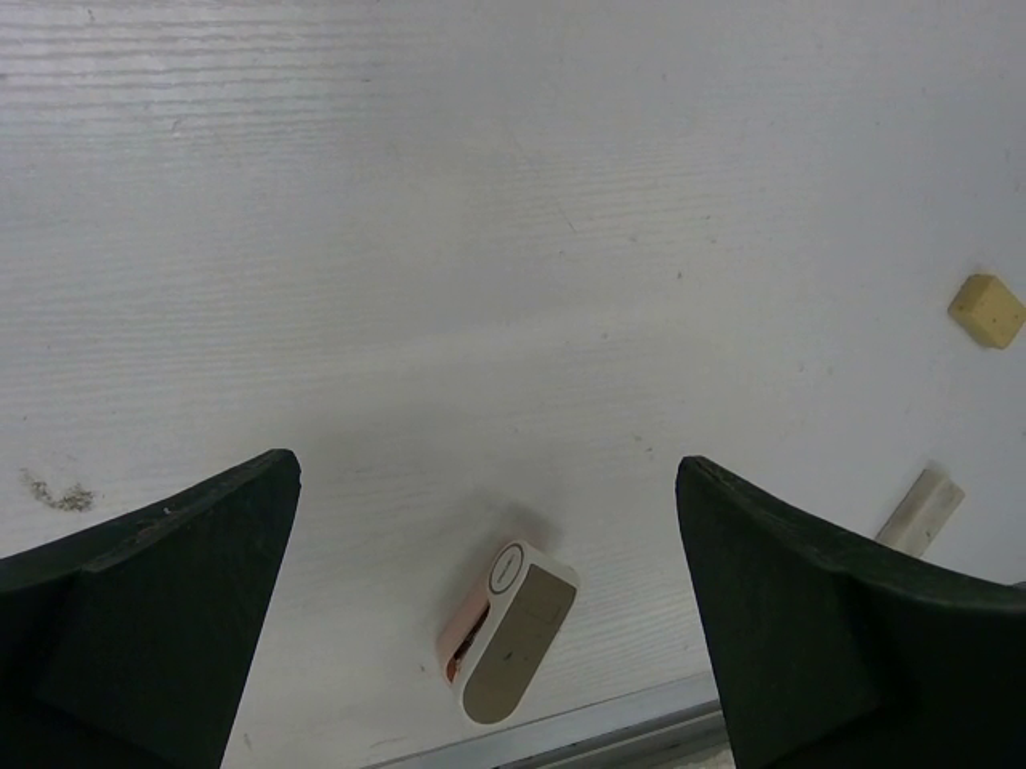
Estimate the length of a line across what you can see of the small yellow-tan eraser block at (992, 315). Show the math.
True size ≈ 3.6 cm
Edges: (962, 285), (1013, 336)
Apparent size = √((1013 - 962)² + (336 - 285)²) = 72 px
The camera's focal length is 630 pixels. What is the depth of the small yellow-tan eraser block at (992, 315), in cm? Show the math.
Depth = focal length · true size / apparent size = 630 · 3.6 / 72 = 31.5 cm
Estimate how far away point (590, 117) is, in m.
0.227
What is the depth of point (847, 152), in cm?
26.1
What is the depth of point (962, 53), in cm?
26.6
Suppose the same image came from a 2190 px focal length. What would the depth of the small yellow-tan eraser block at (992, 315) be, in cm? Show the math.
Depth = focal length · true size / apparent size = 2190 · 3.6 / 72 = 109.5 cm
